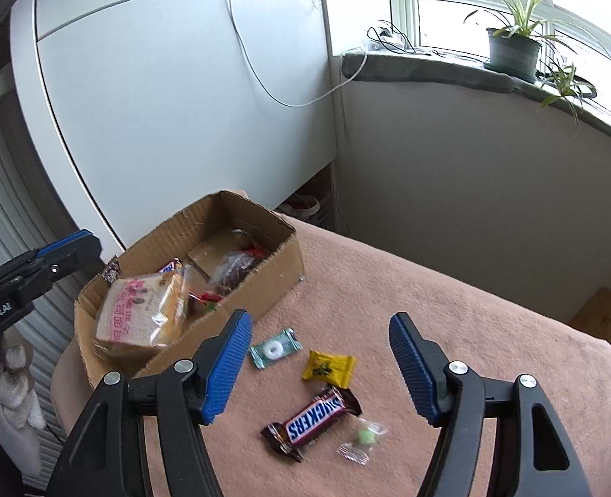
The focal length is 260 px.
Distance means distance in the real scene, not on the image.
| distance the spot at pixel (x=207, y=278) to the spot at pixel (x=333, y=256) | 15.6 cm |
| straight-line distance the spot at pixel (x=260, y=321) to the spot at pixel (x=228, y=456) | 14.1 cm |
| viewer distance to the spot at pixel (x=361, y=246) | 31.2 cm |
